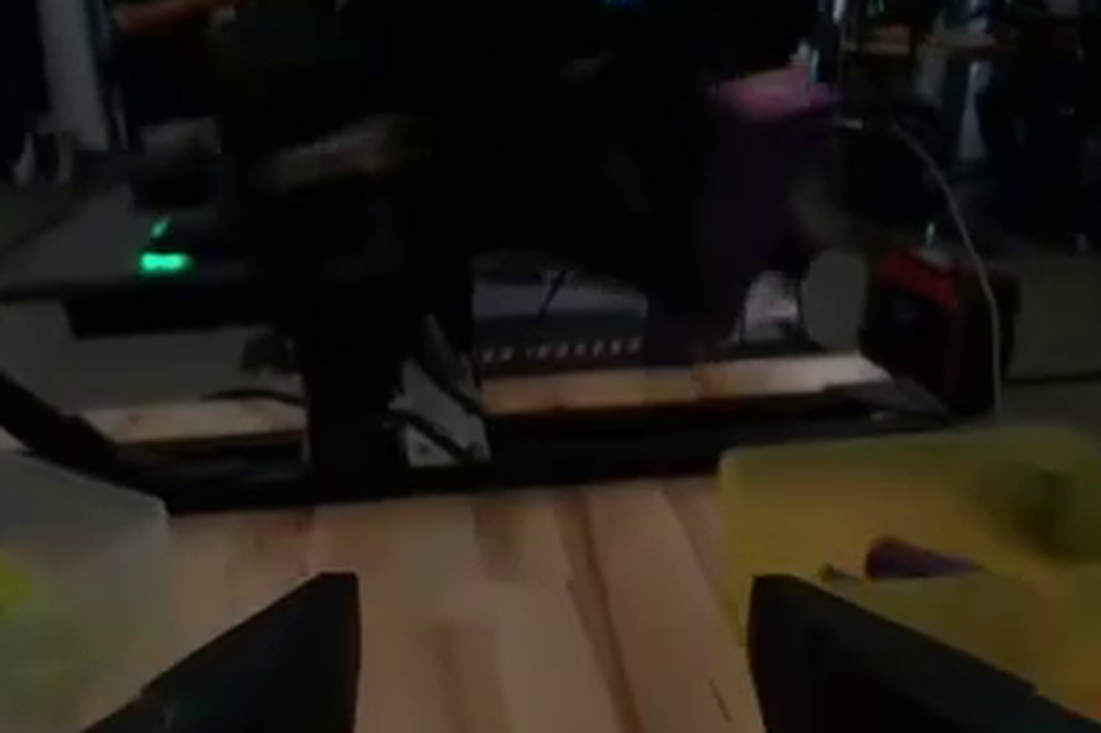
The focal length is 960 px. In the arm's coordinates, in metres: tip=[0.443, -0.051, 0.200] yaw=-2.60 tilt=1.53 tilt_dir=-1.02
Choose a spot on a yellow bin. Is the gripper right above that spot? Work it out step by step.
Yellow bin: pixel (1046, 581)
Where the gripper would land: below the image
Offset right in the image ≈ 0.208 m
Offset up in the image ≈ 0.229 m
Image right, in the arm's axes = (cos(yaw), sin(yaw)) = (cos(-2.60), sin(-2.60)) = (-0.857, -0.516)
Image up, in the arm's axes = (-sin(yaw), cos(yaw)) = (0.516, -0.857)
Move = offset right · image right + offset up · image up = 0.208 · (-0.857, -0.516) + 0.229 · (0.516, -0.857) = (-0.060, -0.304) m
New position = tip + move = (0.443, -0.051) + (-0.060, -0.304) = (0.383, -0.355) m
Length of the move = √((-0.060)² + (-0.304)²) = 0.310 m
Lined up (within 0.02 m)? 0.310 ≥ 0.02, so no
